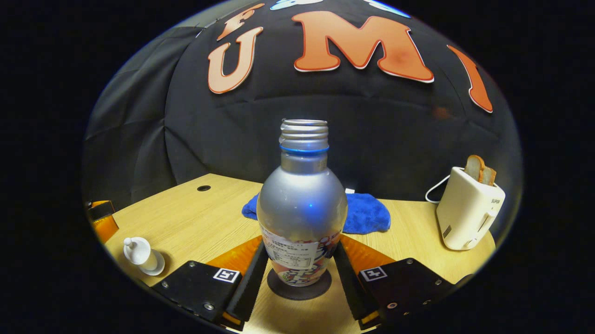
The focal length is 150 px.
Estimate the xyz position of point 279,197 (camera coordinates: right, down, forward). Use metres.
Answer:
(-0.010, 0.015, 0.073)

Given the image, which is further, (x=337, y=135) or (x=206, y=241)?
(x=337, y=135)

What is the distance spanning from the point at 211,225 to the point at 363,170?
0.33m

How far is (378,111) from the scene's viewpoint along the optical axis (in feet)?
0.75

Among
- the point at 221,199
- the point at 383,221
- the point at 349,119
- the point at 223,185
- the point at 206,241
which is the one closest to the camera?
the point at 206,241

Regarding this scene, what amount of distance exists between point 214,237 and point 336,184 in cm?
22.6

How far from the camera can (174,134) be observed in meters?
0.43

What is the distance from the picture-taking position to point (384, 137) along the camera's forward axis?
0.815 feet

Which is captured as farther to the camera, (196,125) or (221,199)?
(196,125)

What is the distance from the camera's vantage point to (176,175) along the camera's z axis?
0.51 metres

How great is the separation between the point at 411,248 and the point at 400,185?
0.566ft

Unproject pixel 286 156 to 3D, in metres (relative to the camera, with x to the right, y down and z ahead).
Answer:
(-0.006, -0.008, 0.075)

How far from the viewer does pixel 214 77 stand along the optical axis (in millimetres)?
326

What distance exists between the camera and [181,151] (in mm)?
472

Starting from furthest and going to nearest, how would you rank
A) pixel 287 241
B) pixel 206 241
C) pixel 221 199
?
1. pixel 221 199
2. pixel 206 241
3. pixel 287 241

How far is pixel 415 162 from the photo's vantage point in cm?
24.2

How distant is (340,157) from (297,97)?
0.560ft

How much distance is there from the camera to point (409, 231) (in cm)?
19.1

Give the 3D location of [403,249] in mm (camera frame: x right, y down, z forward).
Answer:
(163, 140, 156)

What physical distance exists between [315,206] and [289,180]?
2.0 centimetres

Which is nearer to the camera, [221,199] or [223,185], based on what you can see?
[221,199]

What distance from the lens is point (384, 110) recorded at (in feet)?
0.73

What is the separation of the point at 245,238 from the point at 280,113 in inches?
11.33
